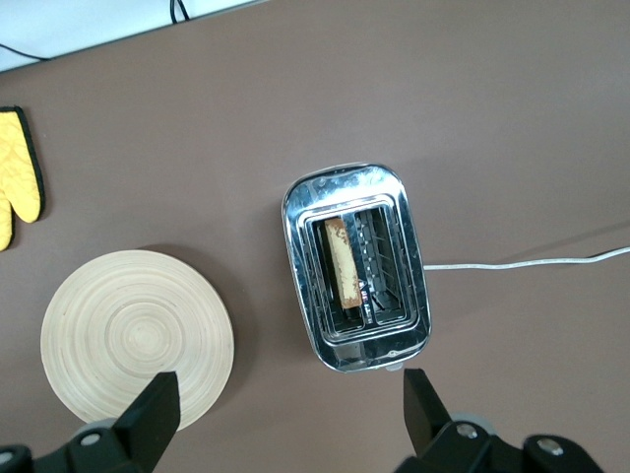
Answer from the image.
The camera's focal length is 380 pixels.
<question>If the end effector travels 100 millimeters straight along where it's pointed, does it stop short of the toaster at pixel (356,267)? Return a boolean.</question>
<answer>True</answer>
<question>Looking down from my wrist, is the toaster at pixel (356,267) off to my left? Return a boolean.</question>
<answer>False</answer>
